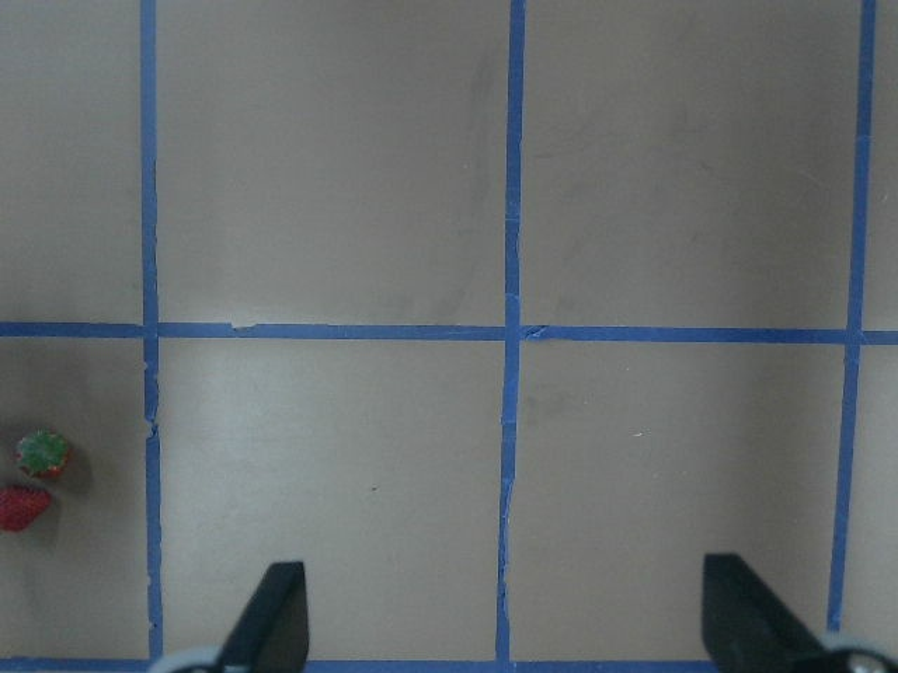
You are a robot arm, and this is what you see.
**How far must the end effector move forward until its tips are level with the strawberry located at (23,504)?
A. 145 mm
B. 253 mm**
B

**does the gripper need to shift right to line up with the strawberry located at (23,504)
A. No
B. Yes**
A

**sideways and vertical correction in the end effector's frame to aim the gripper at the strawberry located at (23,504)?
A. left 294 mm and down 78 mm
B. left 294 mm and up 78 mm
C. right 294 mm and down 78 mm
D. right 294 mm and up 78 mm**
A

